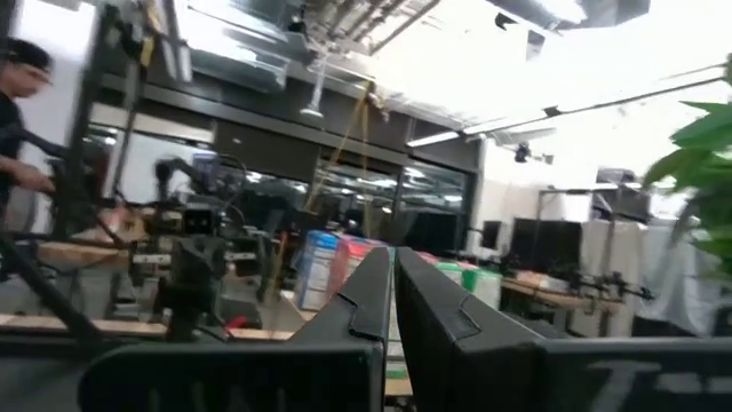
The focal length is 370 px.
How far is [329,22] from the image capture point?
3.763 m

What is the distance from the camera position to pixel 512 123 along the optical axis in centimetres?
465.6

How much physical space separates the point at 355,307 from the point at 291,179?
441.3 centimetres

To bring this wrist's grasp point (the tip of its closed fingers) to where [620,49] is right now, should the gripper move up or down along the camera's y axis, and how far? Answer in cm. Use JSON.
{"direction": "up", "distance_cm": 139.5}

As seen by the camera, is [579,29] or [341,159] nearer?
[579,29]

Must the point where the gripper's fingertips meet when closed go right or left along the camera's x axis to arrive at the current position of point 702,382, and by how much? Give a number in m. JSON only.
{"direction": "right", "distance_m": 0.022}

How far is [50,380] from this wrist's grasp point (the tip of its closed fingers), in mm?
573

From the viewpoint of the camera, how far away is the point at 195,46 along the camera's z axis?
3961mm

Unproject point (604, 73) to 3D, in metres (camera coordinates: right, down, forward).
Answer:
(2.370, -1.267, 3.620)

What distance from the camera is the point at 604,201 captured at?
402.2 centimetres

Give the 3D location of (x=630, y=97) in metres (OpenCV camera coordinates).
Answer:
(2.764, -1.083, 3.802)

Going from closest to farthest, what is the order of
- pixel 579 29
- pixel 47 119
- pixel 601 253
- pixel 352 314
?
pixel 352 314 → pixel 47 119 → pixel 579 29 → pixel 601 253

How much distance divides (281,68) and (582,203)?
407.8cm

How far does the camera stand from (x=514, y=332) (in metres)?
0.061

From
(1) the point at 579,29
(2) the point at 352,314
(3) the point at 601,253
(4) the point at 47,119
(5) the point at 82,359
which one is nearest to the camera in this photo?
(2) the point at 352,314

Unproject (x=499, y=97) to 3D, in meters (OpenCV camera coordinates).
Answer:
(1.611, -1.246, 4.404)

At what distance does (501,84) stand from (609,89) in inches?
41.93

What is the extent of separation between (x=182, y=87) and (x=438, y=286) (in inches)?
184.71

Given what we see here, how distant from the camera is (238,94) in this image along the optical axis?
4.307 m

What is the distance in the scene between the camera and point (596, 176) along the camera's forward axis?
168.91 inches

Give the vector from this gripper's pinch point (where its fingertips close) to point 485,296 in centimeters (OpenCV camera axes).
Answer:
(12.9, 8.9, 31.6)

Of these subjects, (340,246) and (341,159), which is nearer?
(340,246)

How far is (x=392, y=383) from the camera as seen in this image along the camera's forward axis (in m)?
0.388

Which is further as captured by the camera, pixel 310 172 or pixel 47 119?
pixel 310 172

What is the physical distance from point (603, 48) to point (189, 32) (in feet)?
13.313

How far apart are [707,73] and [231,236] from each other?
174.86 inches

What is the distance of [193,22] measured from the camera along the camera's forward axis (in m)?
3.781
